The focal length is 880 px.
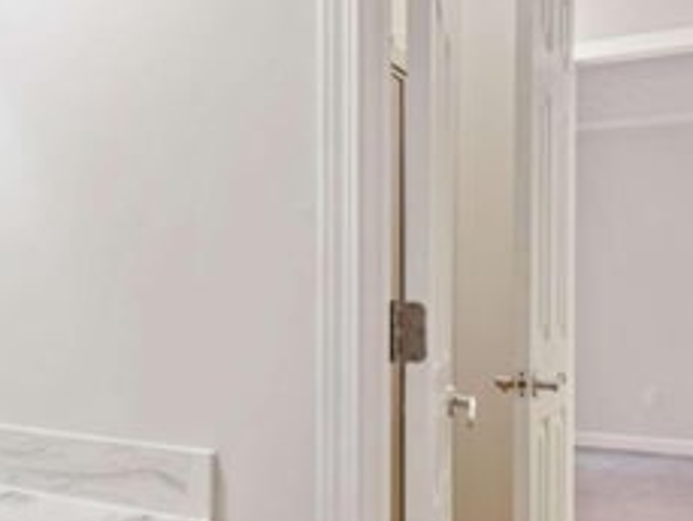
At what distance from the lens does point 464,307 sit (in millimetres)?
2790

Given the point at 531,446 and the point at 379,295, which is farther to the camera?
the point at 531,446

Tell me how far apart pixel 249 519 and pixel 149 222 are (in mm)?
485

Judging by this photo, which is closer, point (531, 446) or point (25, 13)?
point (25, 13)

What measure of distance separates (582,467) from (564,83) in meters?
4.33

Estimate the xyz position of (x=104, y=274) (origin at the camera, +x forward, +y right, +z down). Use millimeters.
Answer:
(1414, -401, 22)

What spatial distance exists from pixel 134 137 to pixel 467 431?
67.7 inches

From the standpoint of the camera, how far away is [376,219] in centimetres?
130

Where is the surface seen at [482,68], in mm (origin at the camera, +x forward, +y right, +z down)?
(2826, 364, -563)

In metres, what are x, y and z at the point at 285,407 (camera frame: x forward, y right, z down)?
(1.31, -0.10, 0.22)

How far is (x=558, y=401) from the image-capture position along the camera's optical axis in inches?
97.4

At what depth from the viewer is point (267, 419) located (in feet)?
4.33

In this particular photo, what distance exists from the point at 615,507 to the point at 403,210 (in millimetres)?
4179

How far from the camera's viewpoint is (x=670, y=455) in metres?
6.88

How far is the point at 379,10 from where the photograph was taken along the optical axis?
4.29 feet

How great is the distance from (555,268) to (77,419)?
1368mm

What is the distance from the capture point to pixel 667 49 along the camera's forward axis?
4.75 metres

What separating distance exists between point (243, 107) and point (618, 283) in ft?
19.6

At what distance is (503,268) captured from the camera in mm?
2760

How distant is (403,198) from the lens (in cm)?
151
